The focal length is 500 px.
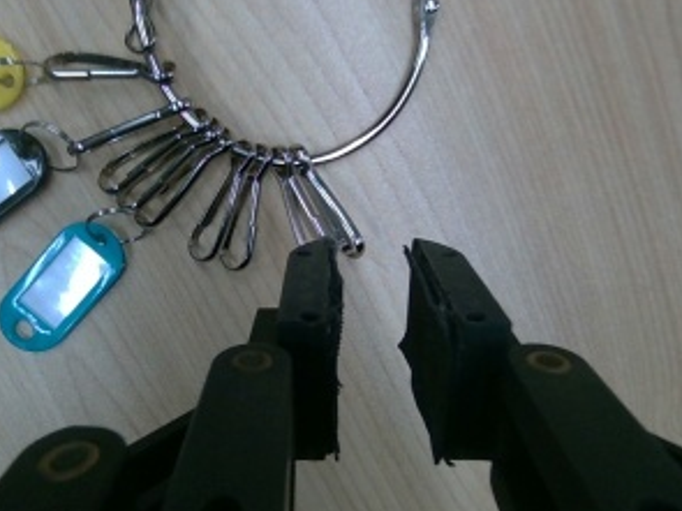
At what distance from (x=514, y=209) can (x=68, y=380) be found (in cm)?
15.4

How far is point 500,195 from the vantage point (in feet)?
0.54

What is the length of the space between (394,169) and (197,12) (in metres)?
0.08

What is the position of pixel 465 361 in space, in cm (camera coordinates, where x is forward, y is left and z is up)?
(7.4, -1.8, -1.6)

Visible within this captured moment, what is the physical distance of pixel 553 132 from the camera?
0.533 ft

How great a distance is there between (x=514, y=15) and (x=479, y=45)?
0.046 feet

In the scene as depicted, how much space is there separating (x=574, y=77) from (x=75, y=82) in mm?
154

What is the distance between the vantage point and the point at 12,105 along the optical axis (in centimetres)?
14.5

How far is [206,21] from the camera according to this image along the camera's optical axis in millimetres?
148

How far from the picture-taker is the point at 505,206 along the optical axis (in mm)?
165

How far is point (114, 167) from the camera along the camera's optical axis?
15.0 centimetres

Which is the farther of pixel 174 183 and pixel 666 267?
pixel 666 267

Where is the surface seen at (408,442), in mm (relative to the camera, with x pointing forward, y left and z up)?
(175, -23, -65)

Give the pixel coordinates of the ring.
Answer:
[391,109]

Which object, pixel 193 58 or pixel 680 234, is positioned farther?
pixel 680 234

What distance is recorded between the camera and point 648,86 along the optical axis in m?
0.16

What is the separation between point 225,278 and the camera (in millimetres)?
159
